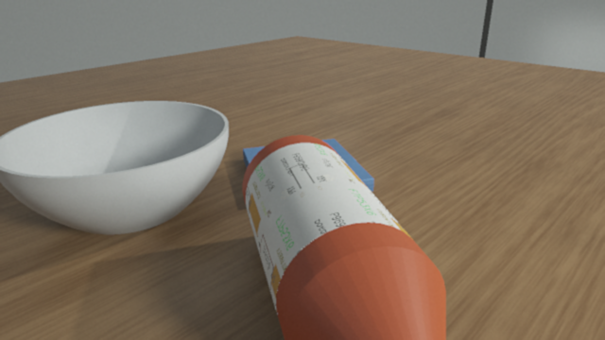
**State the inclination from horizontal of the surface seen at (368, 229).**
5 deg

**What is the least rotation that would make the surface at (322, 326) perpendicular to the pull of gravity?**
64 deg

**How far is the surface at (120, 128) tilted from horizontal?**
67 deg

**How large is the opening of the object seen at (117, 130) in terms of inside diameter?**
15.5 cm

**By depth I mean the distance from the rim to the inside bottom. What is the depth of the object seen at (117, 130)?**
5.7 cm

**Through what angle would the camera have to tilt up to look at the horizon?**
24 deg

